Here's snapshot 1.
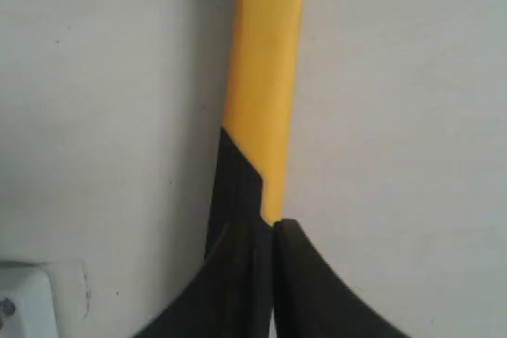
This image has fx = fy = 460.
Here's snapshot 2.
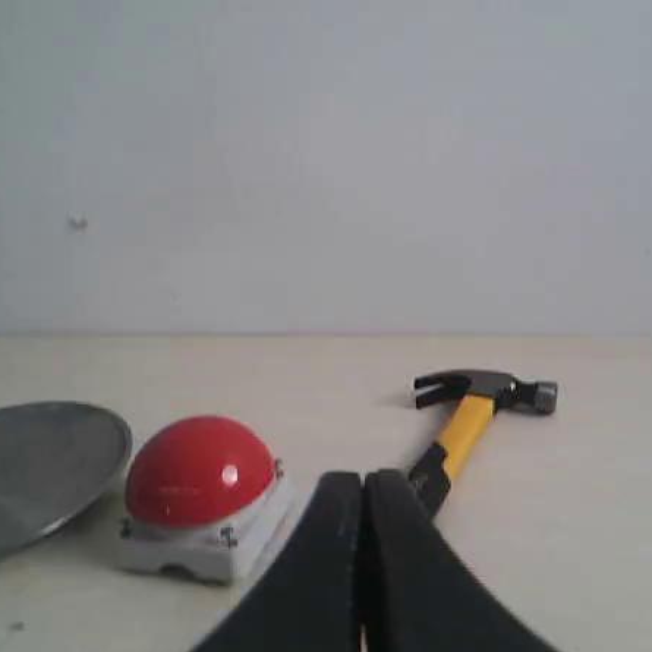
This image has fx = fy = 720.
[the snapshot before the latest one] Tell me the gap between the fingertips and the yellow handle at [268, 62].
My estimate: 71 millimetres.
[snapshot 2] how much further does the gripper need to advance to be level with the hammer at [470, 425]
Something like 359 millimetres.
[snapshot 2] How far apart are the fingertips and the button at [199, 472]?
My estimate: 322 millimetres.
